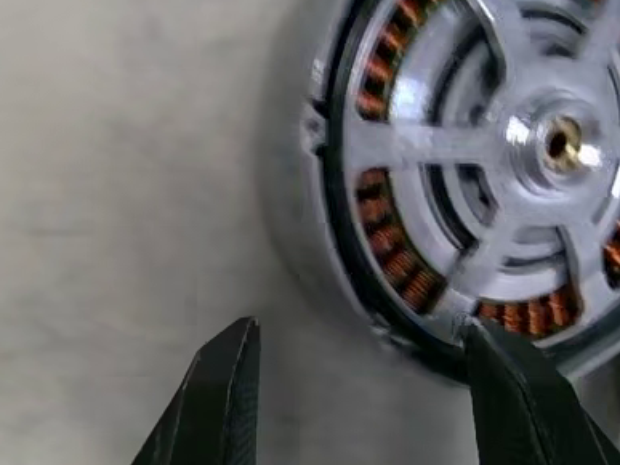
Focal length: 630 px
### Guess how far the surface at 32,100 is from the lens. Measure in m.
0.094m

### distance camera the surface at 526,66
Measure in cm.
10.4cm

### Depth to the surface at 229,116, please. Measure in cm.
10.8cm

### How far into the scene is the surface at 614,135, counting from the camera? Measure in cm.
11.4cm

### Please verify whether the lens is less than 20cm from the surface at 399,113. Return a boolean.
True

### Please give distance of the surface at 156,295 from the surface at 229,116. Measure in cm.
3.3cm

